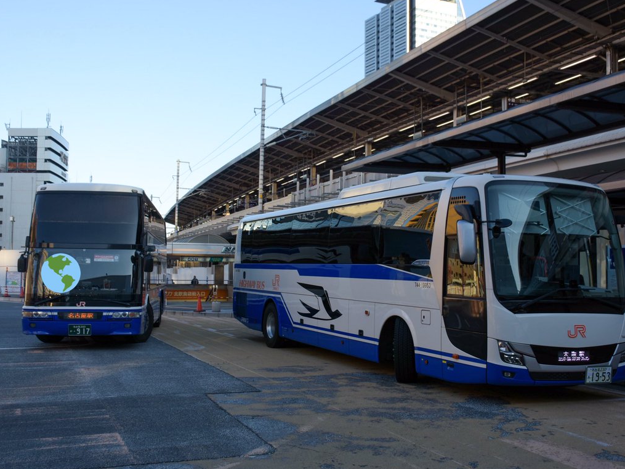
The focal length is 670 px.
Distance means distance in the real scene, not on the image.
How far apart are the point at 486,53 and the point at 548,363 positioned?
53.5 feet

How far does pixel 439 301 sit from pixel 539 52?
49.2ft

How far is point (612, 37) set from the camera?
20.0 meters

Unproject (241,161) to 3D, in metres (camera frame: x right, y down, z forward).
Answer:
(-5.18, -5.31, 48.35)

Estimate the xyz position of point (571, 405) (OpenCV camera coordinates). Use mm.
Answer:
(3575, 2366, 9188)

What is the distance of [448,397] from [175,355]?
6.59 metres

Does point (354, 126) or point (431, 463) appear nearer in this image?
point (431, 463)

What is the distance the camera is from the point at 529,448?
6.73 metres

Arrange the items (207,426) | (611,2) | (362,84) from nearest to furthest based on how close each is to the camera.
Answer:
1. (207,426)
2. (611,2)
3. (362,84)

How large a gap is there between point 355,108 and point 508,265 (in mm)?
22874

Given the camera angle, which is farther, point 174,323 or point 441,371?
point 174,323

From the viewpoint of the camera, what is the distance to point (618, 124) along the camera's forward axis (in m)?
13.4

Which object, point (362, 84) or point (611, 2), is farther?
point (362, 84)

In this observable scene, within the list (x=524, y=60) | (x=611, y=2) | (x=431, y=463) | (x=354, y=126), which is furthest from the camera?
(x=354, y=126)

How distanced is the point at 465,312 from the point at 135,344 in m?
9.86

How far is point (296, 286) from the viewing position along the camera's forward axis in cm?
1494

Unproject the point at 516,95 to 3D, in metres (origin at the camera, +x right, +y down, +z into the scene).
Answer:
(7.88, -5.38, 25.72)

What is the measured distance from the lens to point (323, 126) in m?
35.5

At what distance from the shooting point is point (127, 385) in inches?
402

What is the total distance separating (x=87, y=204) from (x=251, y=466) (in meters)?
10.3

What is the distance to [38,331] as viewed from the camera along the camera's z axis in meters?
14.4

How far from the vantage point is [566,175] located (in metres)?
19.6

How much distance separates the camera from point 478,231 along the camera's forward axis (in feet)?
30.3
